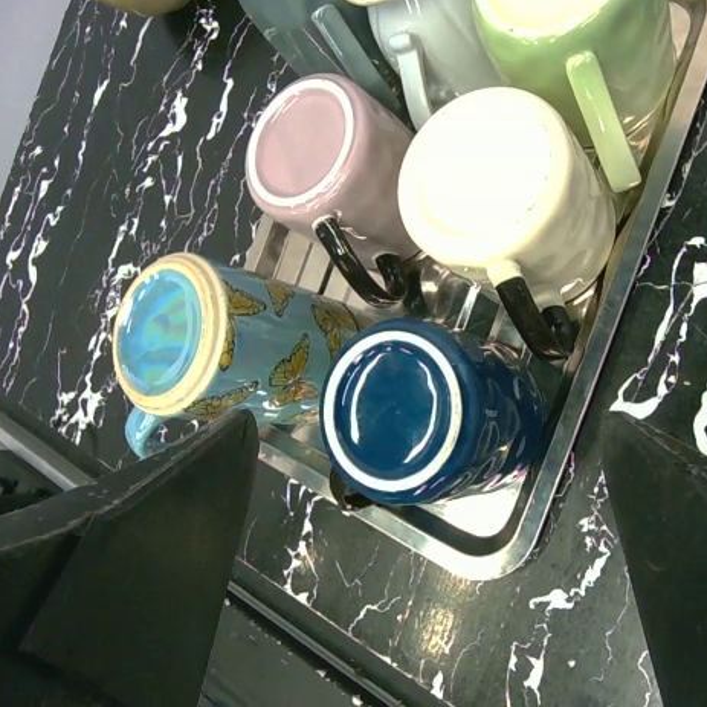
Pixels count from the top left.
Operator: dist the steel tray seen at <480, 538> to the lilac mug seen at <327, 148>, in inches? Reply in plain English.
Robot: Measured point to point, the steel tray seen at <480, 538> and the lilac mug seen at <327, 148> are 8.6 in apart.
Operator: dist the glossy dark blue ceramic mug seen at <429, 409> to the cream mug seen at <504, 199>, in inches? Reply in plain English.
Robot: Measured point to point, the glossy dark blue ceramic mug seen at <429, 409> and the cream mug seen at <504, 199> are 3.7 in apart.
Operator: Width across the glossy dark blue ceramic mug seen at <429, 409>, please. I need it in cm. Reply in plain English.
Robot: The width across the glossy dark blue ceramic mug seen at <429, 409> works out to 7.7 cm.
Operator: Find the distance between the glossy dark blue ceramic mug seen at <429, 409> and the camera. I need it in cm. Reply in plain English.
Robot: From the lens, the glossy dark blue ceramic mug seen at <429, 409> is about 25.4 cm away.
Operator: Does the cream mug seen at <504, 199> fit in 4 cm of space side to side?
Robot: No
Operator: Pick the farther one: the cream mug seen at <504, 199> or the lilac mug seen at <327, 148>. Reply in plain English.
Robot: For the cream mug seen at <504, 199> versus the lilac mug seen at <327, 148>, the deeper object is the lilac mug.
